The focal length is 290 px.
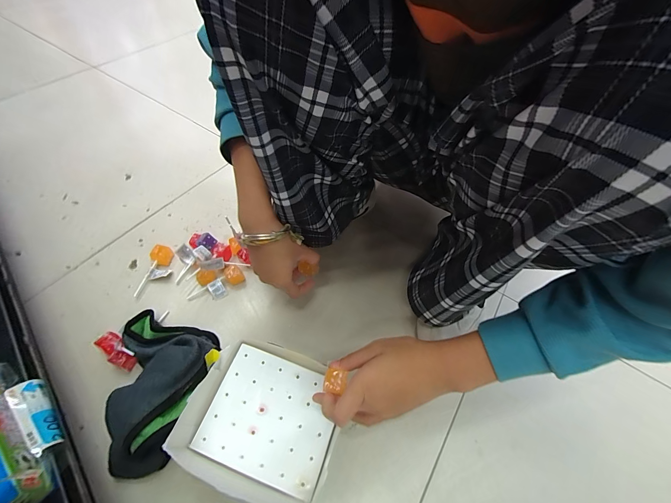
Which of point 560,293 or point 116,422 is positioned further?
point 116,422

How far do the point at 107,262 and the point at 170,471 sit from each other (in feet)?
1.128

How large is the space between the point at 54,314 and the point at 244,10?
0.517 metres

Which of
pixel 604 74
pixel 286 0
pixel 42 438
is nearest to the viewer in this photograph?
pixel 604 74

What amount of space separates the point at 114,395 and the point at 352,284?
34.3 centimetres

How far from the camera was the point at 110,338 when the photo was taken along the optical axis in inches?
15.42

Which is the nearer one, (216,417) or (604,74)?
(604,74)

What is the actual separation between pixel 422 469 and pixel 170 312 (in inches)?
16.17

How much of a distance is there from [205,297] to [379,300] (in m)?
0.282

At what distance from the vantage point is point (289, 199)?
32.9 centimetres

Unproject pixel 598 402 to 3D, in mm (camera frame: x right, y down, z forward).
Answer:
(373, 214, 405)

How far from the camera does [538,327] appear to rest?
0.241 m

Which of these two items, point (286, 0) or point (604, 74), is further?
point (286, 0)

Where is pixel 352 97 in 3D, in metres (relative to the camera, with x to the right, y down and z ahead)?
(0.013, -0.124, 0.230)

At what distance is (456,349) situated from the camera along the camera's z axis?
0.269 m

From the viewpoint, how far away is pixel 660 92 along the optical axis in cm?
10.4

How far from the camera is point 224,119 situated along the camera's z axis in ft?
1.133

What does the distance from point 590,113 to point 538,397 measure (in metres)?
0.422

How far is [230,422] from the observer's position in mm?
337

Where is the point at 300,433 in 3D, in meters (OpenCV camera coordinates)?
(-0.041, 0.214, 0.335)

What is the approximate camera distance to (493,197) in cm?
20.2

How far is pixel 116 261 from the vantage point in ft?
1.604

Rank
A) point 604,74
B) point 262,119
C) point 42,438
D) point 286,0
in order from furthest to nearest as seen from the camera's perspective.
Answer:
point 42,438
point 262,119
point 286,0
point 604,74
